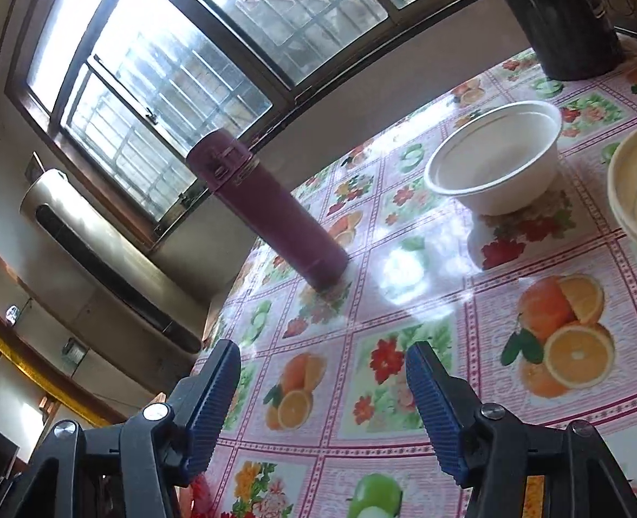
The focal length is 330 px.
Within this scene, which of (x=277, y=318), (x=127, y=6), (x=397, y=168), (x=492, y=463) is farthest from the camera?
(x=127, y=6)

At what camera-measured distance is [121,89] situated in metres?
1.427

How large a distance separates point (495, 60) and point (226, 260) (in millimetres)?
1752

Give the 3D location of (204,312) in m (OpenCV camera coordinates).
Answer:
(-0.737, 0.348, 2.054)

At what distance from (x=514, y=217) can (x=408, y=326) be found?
0.452 feet

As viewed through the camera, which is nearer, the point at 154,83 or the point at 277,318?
the point at 277,318

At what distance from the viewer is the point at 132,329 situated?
2001 millimetres

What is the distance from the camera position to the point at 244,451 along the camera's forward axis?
0.295 metres

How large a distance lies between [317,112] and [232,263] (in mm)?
1064

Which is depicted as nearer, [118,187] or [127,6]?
[127,6]

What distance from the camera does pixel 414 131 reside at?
549 mm

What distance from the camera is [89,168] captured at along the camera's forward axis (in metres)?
1.796

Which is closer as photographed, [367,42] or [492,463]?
[492,463]

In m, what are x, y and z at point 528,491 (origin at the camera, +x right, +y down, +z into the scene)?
(0.111, 0.123, 0.117)

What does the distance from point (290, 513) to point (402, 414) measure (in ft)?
0.398

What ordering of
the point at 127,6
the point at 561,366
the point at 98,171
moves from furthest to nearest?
the point at 98,171 > the point at 127,6 > the point at 561,366

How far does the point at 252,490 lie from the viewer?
247 mm

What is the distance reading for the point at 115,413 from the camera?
1644 millimetres

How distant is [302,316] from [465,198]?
0.776 ft

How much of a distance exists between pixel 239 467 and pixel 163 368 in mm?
2117

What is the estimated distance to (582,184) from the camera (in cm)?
21.9

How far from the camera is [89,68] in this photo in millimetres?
1328

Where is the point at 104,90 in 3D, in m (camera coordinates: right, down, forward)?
(-1.248, -0.984, 1.468)
